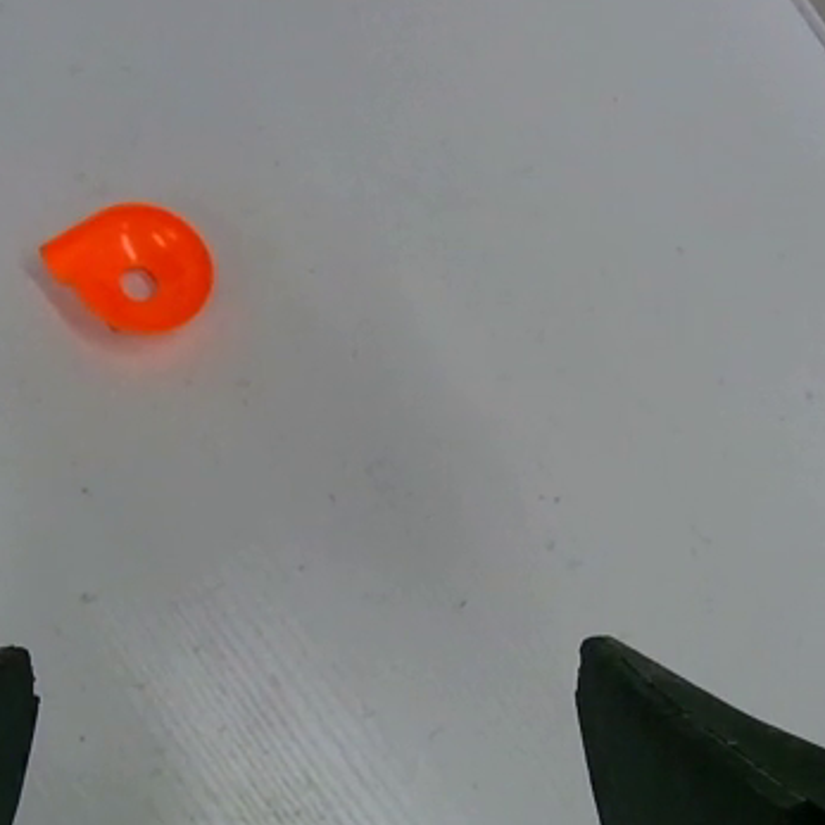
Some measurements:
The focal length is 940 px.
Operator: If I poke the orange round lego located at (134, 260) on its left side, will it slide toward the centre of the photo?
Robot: Yes.
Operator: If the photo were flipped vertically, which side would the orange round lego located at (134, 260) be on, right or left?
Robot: Left.
